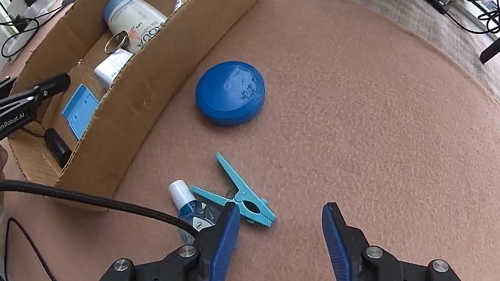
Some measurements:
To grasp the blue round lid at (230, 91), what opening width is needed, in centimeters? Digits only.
4.8
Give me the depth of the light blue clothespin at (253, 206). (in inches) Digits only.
5.3
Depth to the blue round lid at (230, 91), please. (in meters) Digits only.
0.150
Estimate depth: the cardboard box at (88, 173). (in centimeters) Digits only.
9.6
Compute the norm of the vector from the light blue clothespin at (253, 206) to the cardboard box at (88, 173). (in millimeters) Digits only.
102
